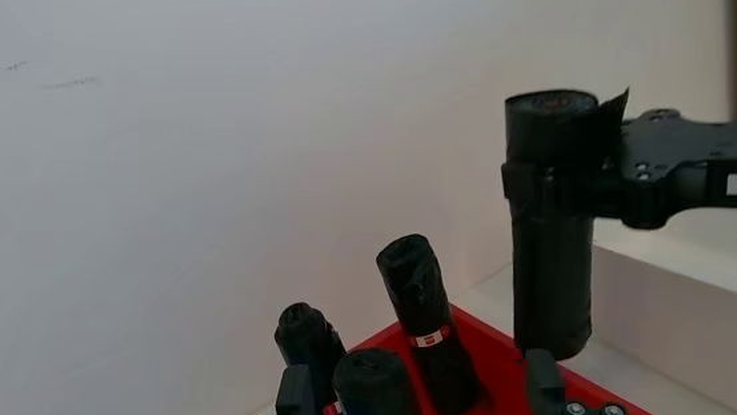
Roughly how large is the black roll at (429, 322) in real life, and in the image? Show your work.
Real size ≈ 16.1 cm
Opposite edges: (398, 238), (464, 412)
Size in pixels = √((464 − 398)² + (412 − 238)²) = 186 px
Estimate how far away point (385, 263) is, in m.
0.399
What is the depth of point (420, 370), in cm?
43.4
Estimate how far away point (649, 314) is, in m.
0.406
